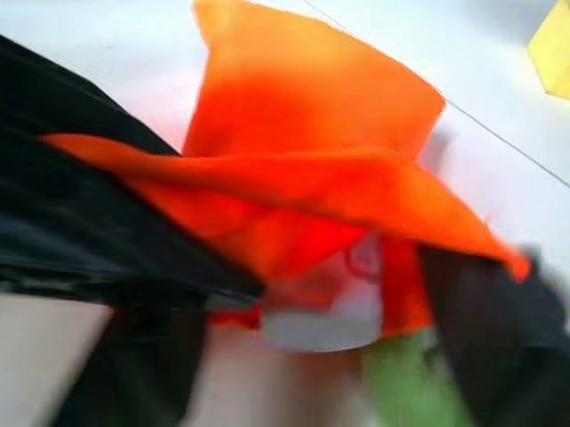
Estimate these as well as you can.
**Point <204, 251> or point <537, 89>: which one is farther away from the camera?**
Point <537, 89>.

**Could you estimate how far point <217, 281> is from the camera?**
0.062 m.

**Depth to point <298, 380>, please.**
0.108 m.

